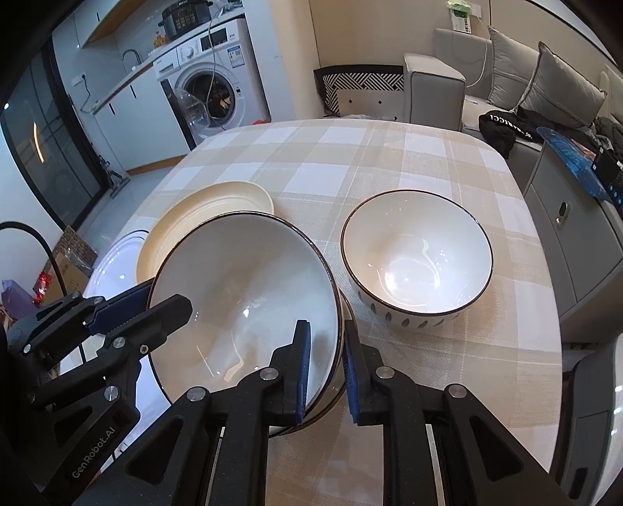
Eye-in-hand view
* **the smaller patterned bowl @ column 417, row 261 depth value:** 22.1 cm
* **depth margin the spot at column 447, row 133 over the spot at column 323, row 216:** 9.8 cm
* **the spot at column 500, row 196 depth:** 26.1 cm
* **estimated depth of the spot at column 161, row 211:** 34.6 cm
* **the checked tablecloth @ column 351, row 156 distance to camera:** 34.3 cm
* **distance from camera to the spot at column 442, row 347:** 17.3 cm
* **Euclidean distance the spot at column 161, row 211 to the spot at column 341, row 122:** 39.3 cm
